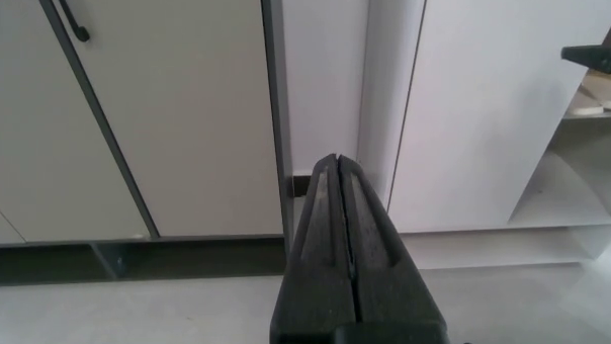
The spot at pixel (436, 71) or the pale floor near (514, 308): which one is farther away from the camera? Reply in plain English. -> In this photo, of the spot at pixel (436, 71) and the pale floor near (514, 308), the more distant one is the pale floor near (514, 308).
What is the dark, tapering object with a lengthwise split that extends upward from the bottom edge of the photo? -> It appears to be the closed pair of fingers of the gripper.
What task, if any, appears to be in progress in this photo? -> No clear task is apparent, as the gripper is holding nothing and is simply facing some cabinets.
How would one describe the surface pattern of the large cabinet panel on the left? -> Plain, with no visible pattern
